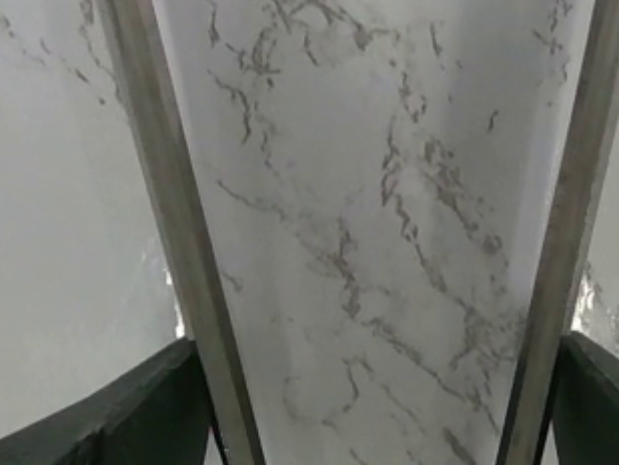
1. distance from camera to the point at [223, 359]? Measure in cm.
15.5
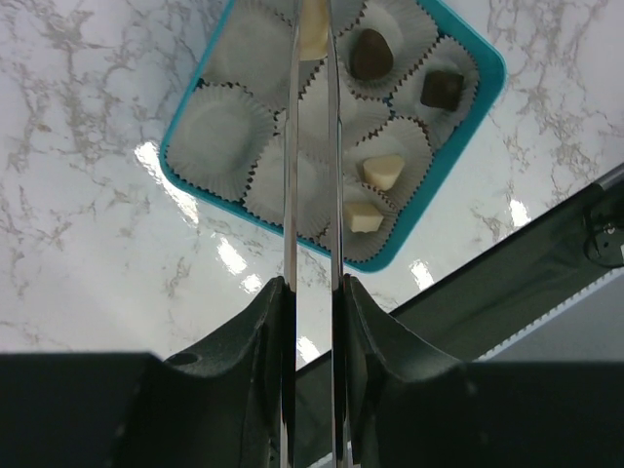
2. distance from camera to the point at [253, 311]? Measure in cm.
10.4
